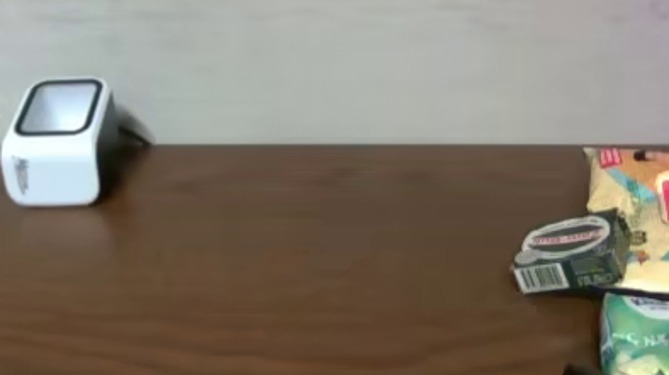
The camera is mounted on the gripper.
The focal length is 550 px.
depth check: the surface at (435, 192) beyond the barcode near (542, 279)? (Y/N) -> Y
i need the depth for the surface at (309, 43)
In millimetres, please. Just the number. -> 555
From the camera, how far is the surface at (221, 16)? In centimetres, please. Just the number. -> 54.2
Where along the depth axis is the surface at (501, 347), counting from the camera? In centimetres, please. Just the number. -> 34.6
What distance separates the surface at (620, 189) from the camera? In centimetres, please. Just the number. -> 46.0
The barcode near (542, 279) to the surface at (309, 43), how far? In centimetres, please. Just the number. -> 31.2
